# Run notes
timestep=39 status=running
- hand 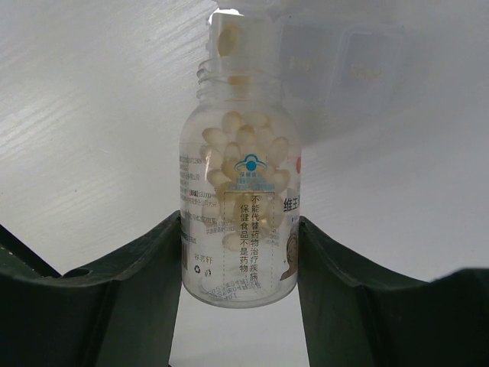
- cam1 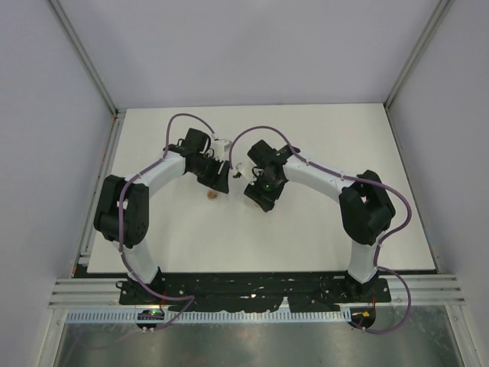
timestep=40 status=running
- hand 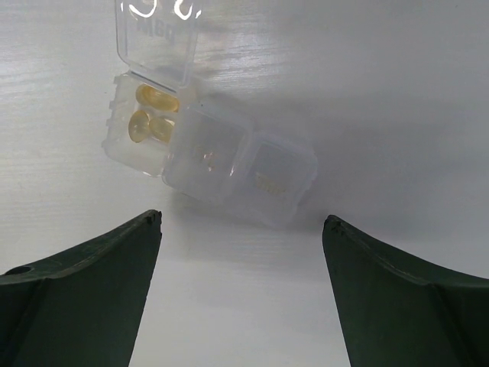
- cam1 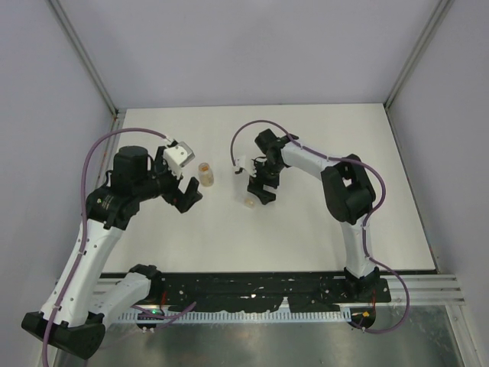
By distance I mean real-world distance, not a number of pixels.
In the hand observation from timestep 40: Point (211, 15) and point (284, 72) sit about 1.4 inches from each other.
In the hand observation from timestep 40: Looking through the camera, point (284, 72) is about 4.9 inches away.
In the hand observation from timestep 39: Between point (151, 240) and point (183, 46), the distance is 4.0 inches.
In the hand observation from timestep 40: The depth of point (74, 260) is 3.4 inches.
